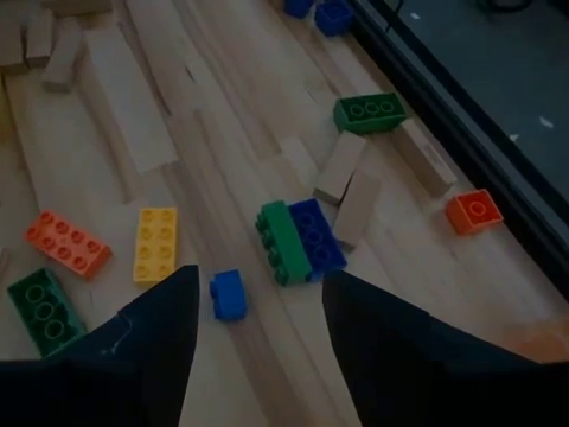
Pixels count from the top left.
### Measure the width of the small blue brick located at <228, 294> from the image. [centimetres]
~2.5 cm

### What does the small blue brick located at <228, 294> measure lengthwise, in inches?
~1.4 in

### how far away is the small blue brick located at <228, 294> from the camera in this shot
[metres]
~0.284 m

